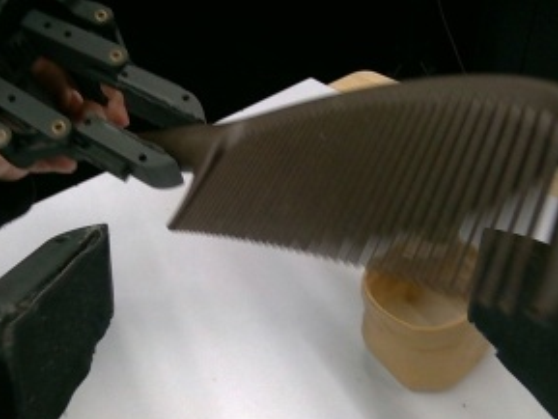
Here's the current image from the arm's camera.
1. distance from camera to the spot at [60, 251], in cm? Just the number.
7
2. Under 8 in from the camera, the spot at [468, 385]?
No.
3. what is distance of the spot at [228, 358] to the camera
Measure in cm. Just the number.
32
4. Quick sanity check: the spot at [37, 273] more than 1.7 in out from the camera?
Yes.
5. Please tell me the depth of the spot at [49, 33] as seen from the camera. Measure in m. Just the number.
0.17
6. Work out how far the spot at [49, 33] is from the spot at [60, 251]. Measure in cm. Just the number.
14
